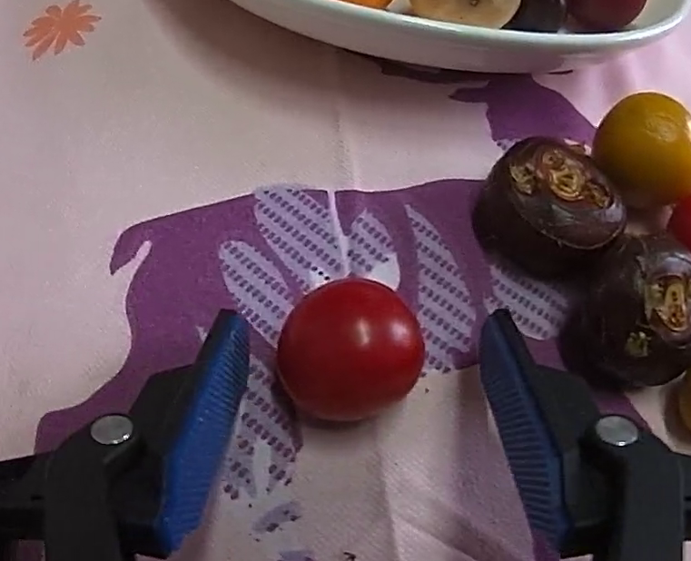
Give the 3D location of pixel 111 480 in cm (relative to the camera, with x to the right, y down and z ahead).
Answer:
(-3.4, 3.0, 7.4)

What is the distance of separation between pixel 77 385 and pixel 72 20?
146mm

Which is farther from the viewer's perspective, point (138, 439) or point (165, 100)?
point (165, 100)

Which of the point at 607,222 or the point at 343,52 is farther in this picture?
the point at 343,52

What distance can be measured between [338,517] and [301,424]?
2.3cm

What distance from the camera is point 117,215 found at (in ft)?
0.474

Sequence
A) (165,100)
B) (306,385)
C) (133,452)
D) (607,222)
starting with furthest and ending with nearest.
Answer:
(165,100), (607,222), (306,385), (133,452)

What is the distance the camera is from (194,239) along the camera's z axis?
0.144 metres

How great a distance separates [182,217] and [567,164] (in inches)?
4.21

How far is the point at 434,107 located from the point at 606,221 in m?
0.071

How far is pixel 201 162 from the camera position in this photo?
15.7cm

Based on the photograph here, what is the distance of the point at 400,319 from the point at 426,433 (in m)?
0.032

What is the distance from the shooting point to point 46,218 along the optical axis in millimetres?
141

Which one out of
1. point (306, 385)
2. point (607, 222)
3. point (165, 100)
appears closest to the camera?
point (306, 385)

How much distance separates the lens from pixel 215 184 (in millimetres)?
153

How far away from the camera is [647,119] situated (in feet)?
0.467

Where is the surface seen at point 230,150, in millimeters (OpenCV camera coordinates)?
(-34, -38, 160)

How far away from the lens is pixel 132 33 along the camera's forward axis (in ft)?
0.593

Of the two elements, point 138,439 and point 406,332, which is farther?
point 406,332

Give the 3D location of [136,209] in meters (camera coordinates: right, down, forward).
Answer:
(-0.058, -0.018, 0.146)

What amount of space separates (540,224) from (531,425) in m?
0.065

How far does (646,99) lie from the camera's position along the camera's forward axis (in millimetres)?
145

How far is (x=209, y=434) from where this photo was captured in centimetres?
9.5
